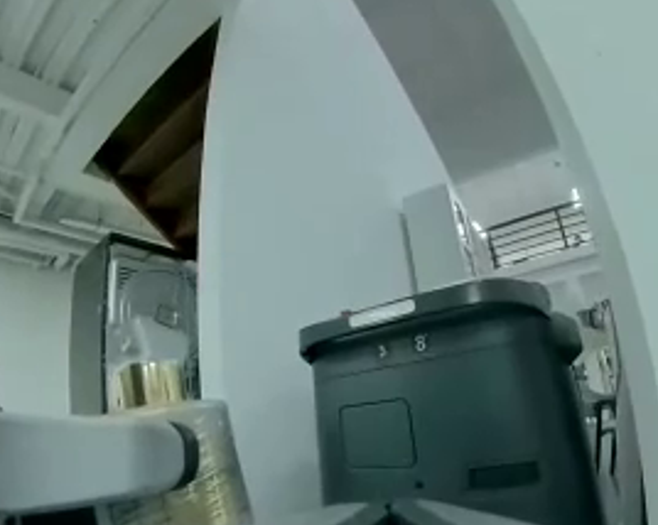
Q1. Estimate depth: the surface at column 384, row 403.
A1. About 2.1 ft.

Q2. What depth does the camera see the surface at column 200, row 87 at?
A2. 5.9 ft.

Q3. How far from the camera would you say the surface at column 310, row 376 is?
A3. The surface at column 310, row 376 sits about 3.3 ft away.

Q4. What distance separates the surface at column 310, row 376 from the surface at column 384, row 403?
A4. Approximately 1.3 ft.

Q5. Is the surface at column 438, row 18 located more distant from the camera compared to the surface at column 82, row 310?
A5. yes

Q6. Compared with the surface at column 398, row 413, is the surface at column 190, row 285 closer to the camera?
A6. no

